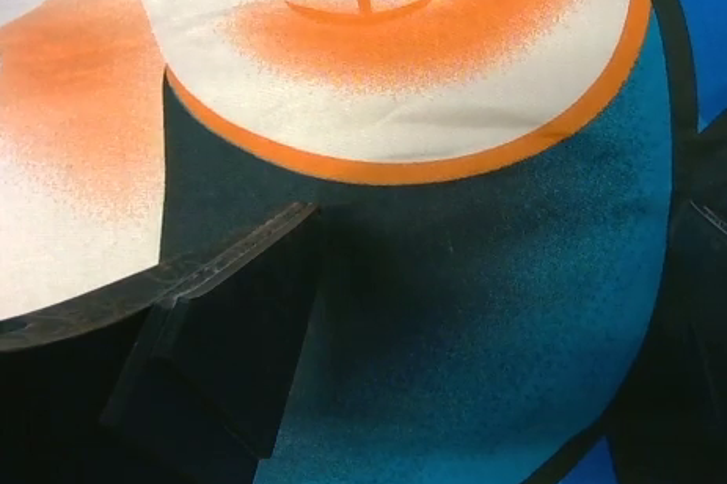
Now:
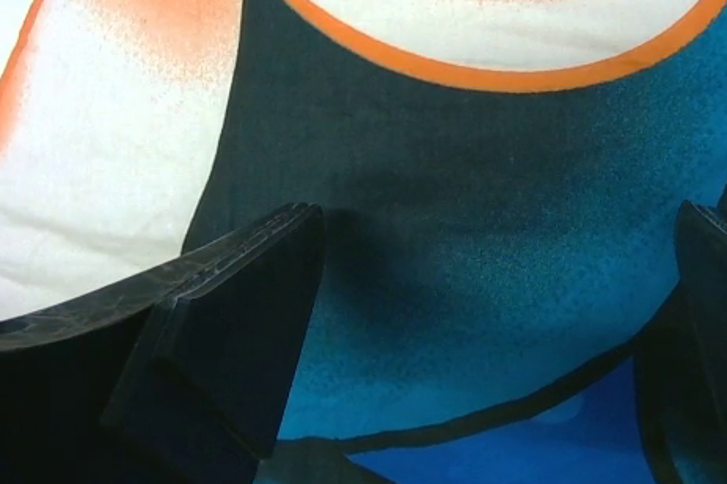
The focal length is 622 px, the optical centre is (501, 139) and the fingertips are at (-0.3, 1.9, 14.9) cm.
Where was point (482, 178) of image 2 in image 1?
[426, 272]
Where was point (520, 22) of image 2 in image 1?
[437, 111]
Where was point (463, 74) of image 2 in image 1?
[390, 171]
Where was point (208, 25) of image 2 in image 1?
[133, 161]
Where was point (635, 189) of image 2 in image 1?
[579, 258]
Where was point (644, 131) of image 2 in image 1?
[576, 198]
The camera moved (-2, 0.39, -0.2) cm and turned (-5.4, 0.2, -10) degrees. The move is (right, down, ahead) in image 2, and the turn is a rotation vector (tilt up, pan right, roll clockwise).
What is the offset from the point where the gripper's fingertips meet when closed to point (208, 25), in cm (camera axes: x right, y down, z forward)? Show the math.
Same point in image 1: (133, 161)
Lens distortion: small
With the camera's turn undone = (133, 161) rotated by (5.4, -0.2, 10) degrees = (135, 38)
Shift in x = 135 - 208 = -73 px
Pixels from centre = 135 - 501 = -366 px
Depth = (focal length * move right - pixels from centre * move ahead) / shift = (622 * (-2) - (-366) * (-0.2)) / (-73) = (-1244 - 73.2) / (-73) = -1317.2 / (-73) = 18.0 cm
Right of the camera ≈ -8.6 cm
Down from the camera ≈ -3.3 cm
Offset = (right, down, depth) - fingertips = (-8.6, -3.3, 18.0) - (-0.3, 1.9, 14.9) = (-8.3, -5.2, 3.1) cm
Between the fingers? no
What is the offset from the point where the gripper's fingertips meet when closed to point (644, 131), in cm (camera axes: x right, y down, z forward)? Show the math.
Same point in image 1: (576, 198)
Lens distortion: small
With the camera's turn undone = (576, 198) rotated by (5.4, -0.2, 10) degrees = (567, 151)
Shift in x = 567 - 644 = -77 px
Pixels from centre = 567 - 501 = 66 px
Depth = (focal length * move right - pixels from centre * move ahead) / shift = (622 * (-2) - 66 * (-0.2)) / (-77) = (-1244 - (-13.2)) / (-77) = -1230.8 / (-77) = 16.0 cm
Right of the camera = (x - centre x) * depth / focal length = (644 - 501) * 16.0 / 622 = 3.7 cm
Down from the camera = (y - centre y) * depth / focal length = (131 - 139) * 16.0 / 622 = -0.2 cm
Offset = (right, down, depth) - fingertips = (3.7, -0.2, 16.0) - (-0.3, 1.9, 14.9) = (4.0, -2.1, 1.1) cm
Between the fingers? no
